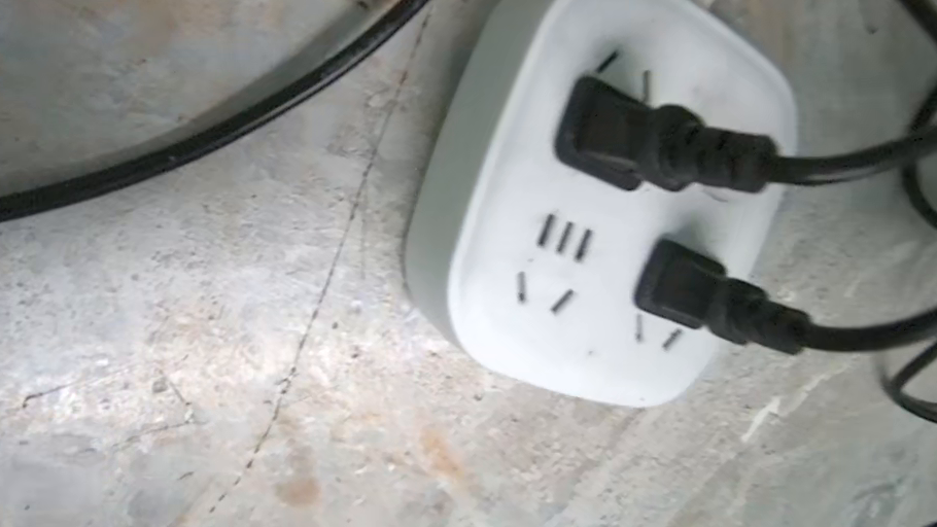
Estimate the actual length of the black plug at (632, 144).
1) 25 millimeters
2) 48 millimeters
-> 2
